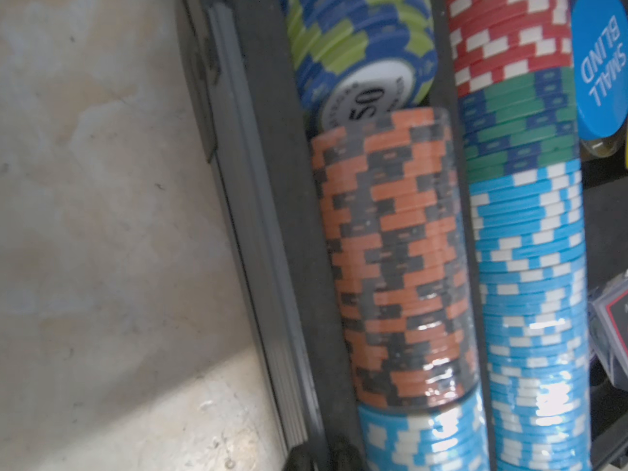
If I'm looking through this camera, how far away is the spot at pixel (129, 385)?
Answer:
~0.104 m
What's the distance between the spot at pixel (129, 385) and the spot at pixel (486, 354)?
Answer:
~0.119 m
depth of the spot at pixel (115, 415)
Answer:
~0.102 m
